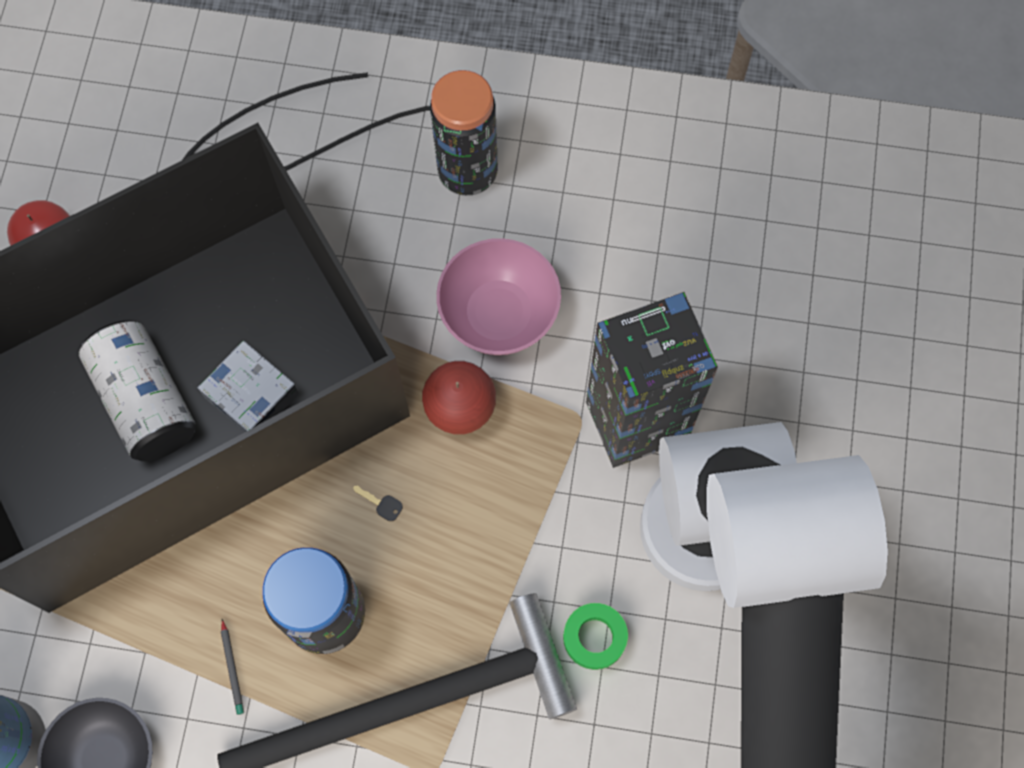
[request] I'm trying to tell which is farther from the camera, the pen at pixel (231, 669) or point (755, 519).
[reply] The pen at pixel (231, 669)
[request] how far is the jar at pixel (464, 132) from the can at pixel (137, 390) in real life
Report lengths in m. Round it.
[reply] Roughly 0.4 meters
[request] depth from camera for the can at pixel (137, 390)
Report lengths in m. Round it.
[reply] Roughly 1.3 meters
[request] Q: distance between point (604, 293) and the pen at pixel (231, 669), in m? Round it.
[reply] Roughly 0.5 meters
